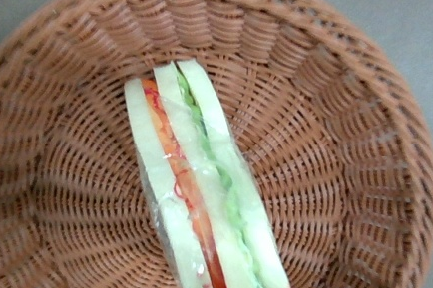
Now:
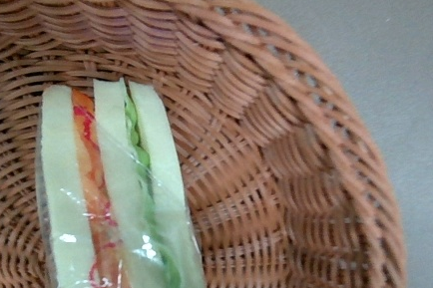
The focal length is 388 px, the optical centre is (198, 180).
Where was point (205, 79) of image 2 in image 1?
[234, 41]
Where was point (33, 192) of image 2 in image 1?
[137, 165]
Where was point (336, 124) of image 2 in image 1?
[339, 35]
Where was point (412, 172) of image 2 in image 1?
[414, 59]
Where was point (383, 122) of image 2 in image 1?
[377, 28]
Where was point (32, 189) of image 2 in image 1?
[136, 164]
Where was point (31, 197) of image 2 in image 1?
[137, 170]
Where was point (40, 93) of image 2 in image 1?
[121, 92]
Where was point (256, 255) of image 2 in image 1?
[313, 161]
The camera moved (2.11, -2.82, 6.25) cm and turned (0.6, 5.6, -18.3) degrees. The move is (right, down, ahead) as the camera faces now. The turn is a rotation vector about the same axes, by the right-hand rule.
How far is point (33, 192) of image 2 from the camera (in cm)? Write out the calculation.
Same point in image 1: (137, 165)
Lens distortion: small
With the camera's turn undone = (137, 165) rotated by (-0.6, -5.6, 18.3) degrees = (105, 144)
Parallax in x = 105 − 33 = 72 px
Pixels from centre = 105 − 198 = -93 px
Depth = (focal length × move right − pixels from centre × move ahead) ÷ parallax = (388 × 2.11 − (-93) × 6.25) ÷ 72 = (818.68 − (-581.25)) ÷ 72 = 1399.93 ÷ 72 = 19.4 cm
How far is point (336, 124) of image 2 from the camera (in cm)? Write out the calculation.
Same point in image 1: (339, 35)
Lens distortion: small
With the camera's turn undone = (339, 35) rotated by (-0.6, -5.6, 18.3) degrees = (333, 88)
Parallax in y = 88 − 124 = -36 px
Pixels from centre = 88 − 180 = -92 px
Depth = (focal length × move down − pixels from centre × move ahead) ÷ parallax = (388 × (-2.82) − (-92) × 6.25) ÷ (-36) = (-1094.16 − (-575)) ÷ (-36) = -519.16 ÷ (-36) = 14.4 cm
